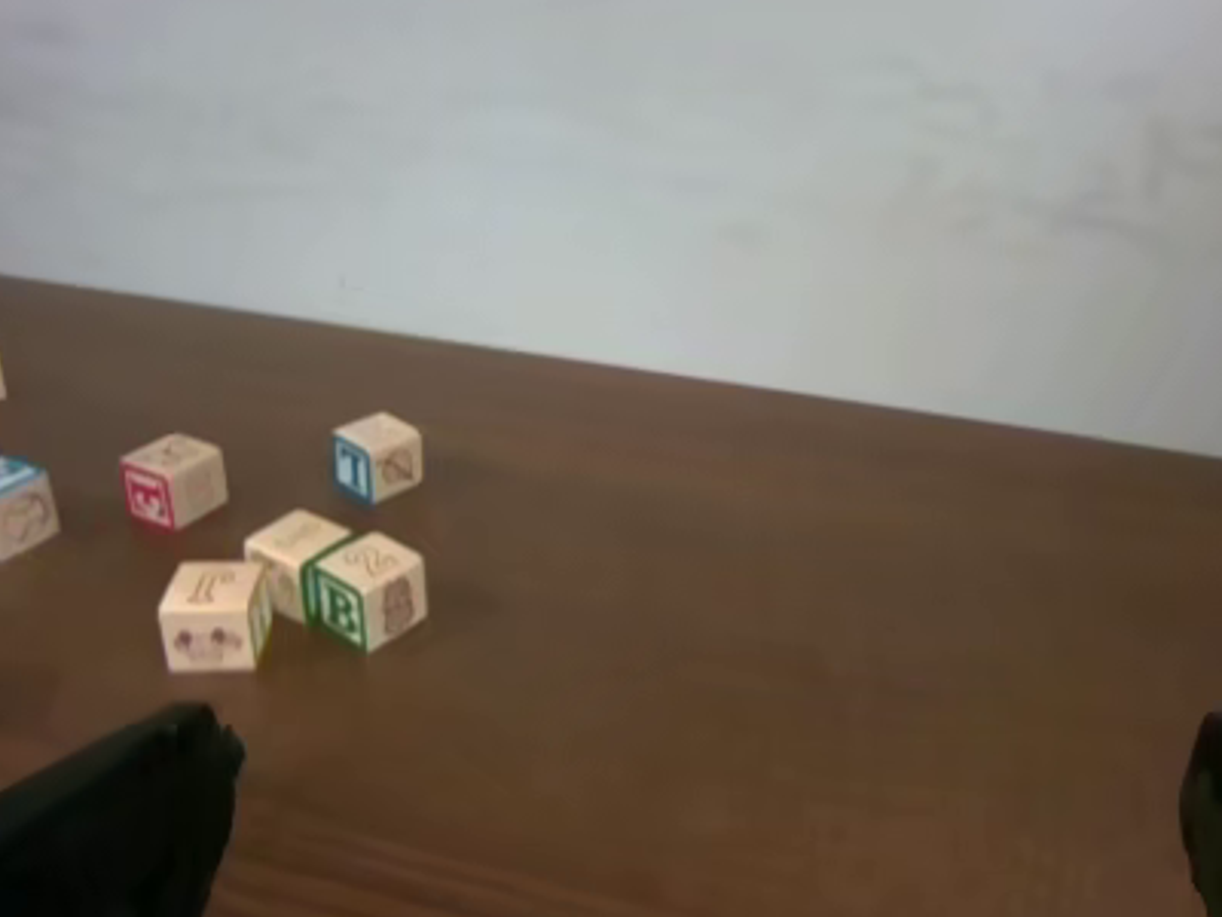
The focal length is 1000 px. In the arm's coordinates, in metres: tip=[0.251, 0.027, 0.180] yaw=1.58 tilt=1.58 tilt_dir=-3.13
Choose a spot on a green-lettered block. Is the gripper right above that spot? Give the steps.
Green-lettered block: at (365, 588)
Where the gripper would land: below the picture
Offset right in the picture ≈ -0.119 m
Offset up in the picture ≈ 0.240 m
Picture right, in the arm's axes = (cos(yaw), sin(yaw)) = (cos(1.58), sin(1.58)) = (-0.009, 1.000)
Picture up, in the arm's axes = (-sin(yaw), cos(yaw)) = (-1.000, -0.009)
Move = offset right * picture right + offset up * picture up = -0.119 * (-0.009, 1.000) + 0.240 * (-1.000, -0.009) = (-0.239, -0.121) m
Target = tip + move = (0.251, 0.027) + (-0.239, -0.121) = (0.012, -0.094) m
Length of the move = sqrt((-0.239)^2 + (-0.121)^2) = 0.268 m
Lined up (within 0.02 m)? 0.268 >= 0.02, so no
